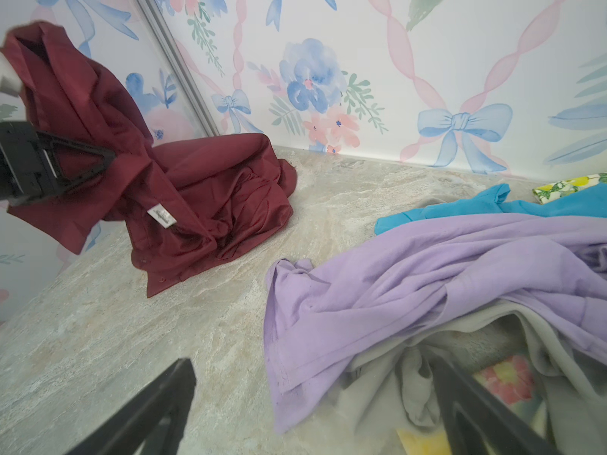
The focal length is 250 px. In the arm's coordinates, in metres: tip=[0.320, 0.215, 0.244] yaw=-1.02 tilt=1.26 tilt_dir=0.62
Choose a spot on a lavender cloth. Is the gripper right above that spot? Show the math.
Lavender cloth: at (587, 270)
Where the gripper would land: (359, 451)
Error right in the picture ≈ 0.212 m
Error up in the picture ≈ 0.094 m
Picture right, in the arm's axes = (cos(yaw), sin(yaw)) = (cos(-1.02), sin(-1.02)) = (0.523, -0.852)
Picture up, in the arm's axes = (-sin(yaw), cos(yaw)) = (0.852, 0.523)
Move = error right * picture right + error up * picture up = 0.212 * (0.523, -0.852) + 0.094 * (0.852, 0.523) = (0.191, -0.131) m
Goal = tip + move = (0.320, 0.215) + (0.191, -0.131) = (0.511, 0.084) m
Length of the move = sqrt(0.191^2 + (-0.131)^2) = 0.232 m
Lined up (within 0.02 m)? 0.232 >= 0.02, so no
